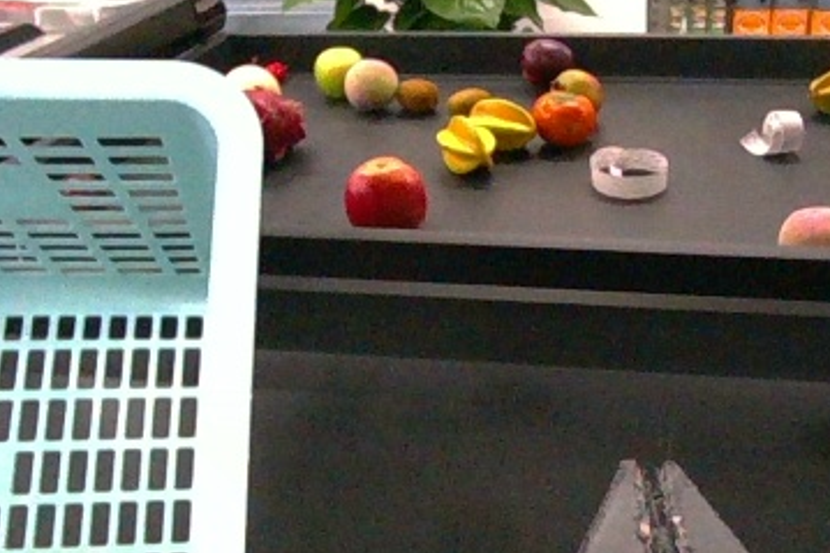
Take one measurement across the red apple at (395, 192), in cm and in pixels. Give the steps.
Physical size ≈ 9.6 cm
Edge pixels: (345, 192), (426, 192)
Size in the image = 426 - 345 = 81 px
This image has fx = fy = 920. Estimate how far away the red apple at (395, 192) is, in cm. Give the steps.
Depth = focal length × physical size / size in the image = 920 × 9.6 / 81 = 109.0 cm
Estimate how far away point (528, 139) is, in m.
1.31
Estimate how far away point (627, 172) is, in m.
1.20
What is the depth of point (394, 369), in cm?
84.7
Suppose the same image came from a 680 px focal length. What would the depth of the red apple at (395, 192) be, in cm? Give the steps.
Depth = focal length × physical size / size in the image = 680 × 9.6 / 81 = 80.6 cm
